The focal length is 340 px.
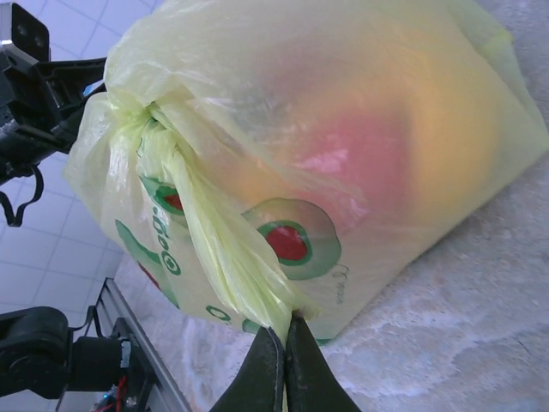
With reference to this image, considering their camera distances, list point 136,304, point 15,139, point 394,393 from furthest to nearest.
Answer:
point 136,304
point 15,139
point 394,393

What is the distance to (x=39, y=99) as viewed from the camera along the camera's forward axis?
0.28 m

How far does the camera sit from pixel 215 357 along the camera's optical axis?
0.943 ft

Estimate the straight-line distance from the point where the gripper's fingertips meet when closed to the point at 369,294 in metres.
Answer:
0.09

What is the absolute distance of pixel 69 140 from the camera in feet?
0.96

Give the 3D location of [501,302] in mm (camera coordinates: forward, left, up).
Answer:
(136, -92, -39)

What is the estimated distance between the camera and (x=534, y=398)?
0.389 feet

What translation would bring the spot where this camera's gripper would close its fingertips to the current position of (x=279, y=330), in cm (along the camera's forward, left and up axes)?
(-1.6, 0.2, 0.6)

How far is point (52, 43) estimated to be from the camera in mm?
636

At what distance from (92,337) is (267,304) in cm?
42.7

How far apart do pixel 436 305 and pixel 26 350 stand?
397 millimetres

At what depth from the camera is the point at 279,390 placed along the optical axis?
5.7 cm

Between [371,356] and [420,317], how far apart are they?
3.5 cm

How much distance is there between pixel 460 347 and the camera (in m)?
0.14

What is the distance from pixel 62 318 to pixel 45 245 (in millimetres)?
320

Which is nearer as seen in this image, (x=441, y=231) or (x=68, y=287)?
(x=441, y=231)

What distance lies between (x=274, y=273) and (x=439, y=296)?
100 millimetres

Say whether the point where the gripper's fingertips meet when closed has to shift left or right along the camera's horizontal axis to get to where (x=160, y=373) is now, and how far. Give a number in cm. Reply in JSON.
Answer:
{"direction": "left", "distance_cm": 12.9}

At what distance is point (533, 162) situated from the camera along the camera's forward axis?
0.469 ft

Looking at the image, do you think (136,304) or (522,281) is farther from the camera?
(136,304)

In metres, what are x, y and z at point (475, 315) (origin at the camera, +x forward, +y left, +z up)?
(0.142, -0.085, -0.047)

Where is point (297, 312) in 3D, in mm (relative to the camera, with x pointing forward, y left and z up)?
(91, -5, -29)

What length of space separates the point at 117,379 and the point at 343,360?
34.8cm

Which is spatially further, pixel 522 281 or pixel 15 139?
pixel 15 139

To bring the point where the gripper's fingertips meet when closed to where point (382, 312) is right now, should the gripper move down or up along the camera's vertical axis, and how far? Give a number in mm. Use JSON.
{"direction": "down", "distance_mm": 21}

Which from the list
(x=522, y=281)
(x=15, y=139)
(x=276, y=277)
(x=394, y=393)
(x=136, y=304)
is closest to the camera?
(x=276, y=277)

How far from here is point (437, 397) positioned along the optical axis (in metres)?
0.14
